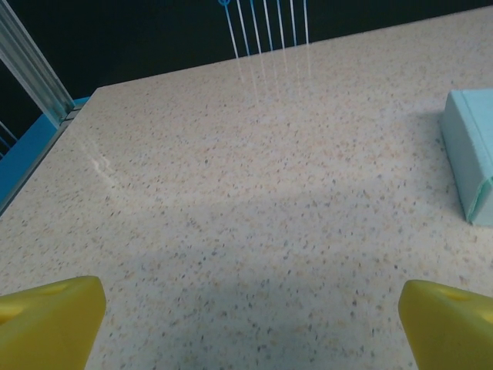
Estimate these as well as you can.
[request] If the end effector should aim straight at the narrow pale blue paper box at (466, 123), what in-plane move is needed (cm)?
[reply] Needs 15.0 centimetres to the right and 1.6 centimetres up to point at the narrow pale blue paper box at (466, 123).
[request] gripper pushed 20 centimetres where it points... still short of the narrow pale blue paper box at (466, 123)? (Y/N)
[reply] N
